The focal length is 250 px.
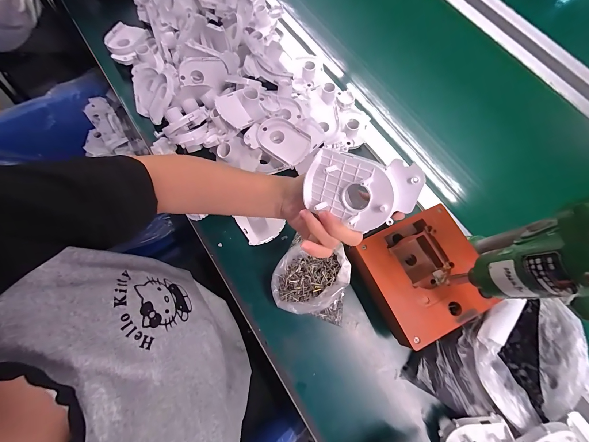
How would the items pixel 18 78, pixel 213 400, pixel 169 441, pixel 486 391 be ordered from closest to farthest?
1. pixel 169 441
2. pixel 213 400
3. pixel 486 391
4. pixel 18 78

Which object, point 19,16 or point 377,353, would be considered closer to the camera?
point 377,353

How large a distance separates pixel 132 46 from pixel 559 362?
34.29 inches

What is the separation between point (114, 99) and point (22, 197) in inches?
24.78

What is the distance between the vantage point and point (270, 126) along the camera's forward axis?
0.412 meters

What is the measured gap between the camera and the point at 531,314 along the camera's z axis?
1.206ft

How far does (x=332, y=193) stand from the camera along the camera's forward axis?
0.772ft

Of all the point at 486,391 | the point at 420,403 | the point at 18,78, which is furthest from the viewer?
the point at 18,78

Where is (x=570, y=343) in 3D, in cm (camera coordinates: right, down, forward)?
(36.8, 16.4, 33.2)

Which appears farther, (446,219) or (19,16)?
(19,16)

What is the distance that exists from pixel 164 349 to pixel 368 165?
27.4cm

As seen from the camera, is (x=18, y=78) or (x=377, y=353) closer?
(x=377, y=353)

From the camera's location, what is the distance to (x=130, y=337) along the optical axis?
240mm

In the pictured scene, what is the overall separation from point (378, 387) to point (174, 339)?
286mm

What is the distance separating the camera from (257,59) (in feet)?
1.533

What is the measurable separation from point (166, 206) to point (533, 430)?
0.531m

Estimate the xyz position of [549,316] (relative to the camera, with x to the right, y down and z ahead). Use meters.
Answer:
(0.357, 0.134, 0.348)

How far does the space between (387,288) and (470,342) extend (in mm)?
126

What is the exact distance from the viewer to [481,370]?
31.6 centimetres

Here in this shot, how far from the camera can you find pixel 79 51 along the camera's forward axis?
35.08 inches

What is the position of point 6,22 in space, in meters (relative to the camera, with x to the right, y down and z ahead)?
(-0.835, -0.576, 0.725)

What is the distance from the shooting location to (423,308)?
1.074 ft

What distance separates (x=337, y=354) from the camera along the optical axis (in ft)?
1.233
